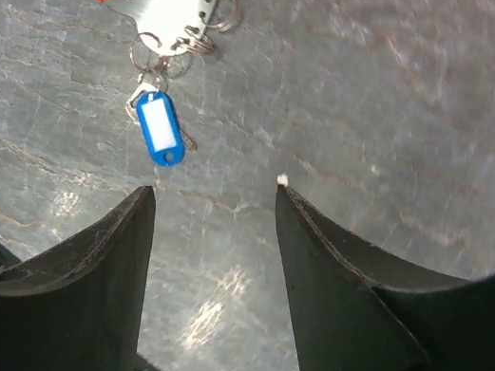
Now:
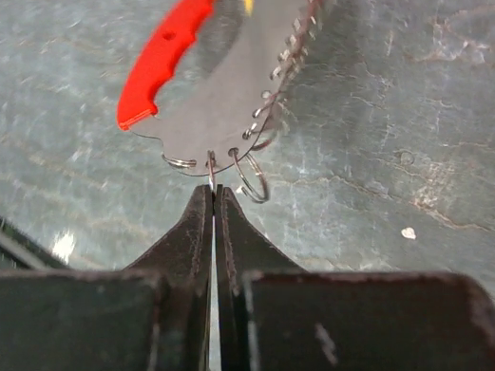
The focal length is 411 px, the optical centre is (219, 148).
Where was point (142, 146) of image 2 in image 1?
[41, 63]
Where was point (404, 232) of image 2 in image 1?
[279, 178]
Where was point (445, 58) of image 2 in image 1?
[336, 34]
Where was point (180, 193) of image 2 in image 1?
[75, 117]
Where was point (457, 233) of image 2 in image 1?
[320, 184]
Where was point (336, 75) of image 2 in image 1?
[247, 29]
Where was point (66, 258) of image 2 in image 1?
out of view
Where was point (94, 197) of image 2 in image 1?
out of view
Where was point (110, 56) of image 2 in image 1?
out of view
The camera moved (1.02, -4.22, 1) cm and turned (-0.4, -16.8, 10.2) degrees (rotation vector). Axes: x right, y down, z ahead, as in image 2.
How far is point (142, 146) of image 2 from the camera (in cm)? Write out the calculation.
Match in image 1: (41, 63)
Lens distortion: small
Corrected for the turn = (41, 63) rotated by (0.4, 16.8, -10.2) degrees = (159, 87)
Parallax in y = 87 - 146 = -59 px
Pixels from centre = 87 - 148 = -61 px
Depth = (focal length * move down - pixels from centre * move ahead) / parallax = (411 * (-4.22) - (-61) * 1) / (-59) = (-1734.42 - (-61)) / (-59) = -1673.42 / (-59) = 28.4 cm
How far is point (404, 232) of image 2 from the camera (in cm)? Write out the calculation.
Match in image 1: (279, 178)
Lens distortion: small
Corrected for the turn = (279, 178) rotated by (0.4, 16.8, -10.2) degrees = (416, 154)
Parallax in y = 154 - 232 = -78 px
Pixels from centre = 154 - 148 = 6 px
Depth = (focal length * move down - pixels from centre * move ahead) / parallax = (411 * (-4.22) - 6 * 1) / (-78) = (-1734.42 - 6) / (-78) = -1740.42 / (-78) = 22.3 cm
